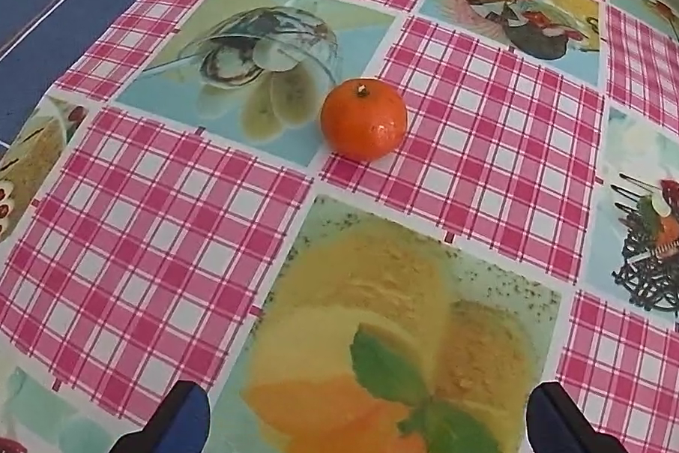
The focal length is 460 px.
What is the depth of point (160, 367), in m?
0.16
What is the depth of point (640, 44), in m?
0.27
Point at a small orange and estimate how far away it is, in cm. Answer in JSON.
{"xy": [365, 119], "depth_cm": 17.9}
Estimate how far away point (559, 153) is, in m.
0.21
